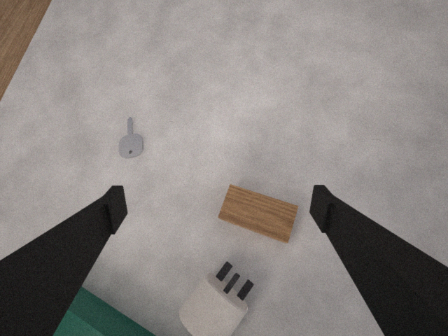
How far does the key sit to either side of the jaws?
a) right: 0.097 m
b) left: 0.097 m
b

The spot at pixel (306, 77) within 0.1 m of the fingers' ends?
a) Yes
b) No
b

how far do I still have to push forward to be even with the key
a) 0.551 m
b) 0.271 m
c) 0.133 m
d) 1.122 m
c

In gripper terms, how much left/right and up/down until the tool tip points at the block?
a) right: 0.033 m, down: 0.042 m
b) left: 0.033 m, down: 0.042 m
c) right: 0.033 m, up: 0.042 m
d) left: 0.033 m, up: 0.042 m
a

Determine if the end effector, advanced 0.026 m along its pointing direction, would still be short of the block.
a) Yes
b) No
a

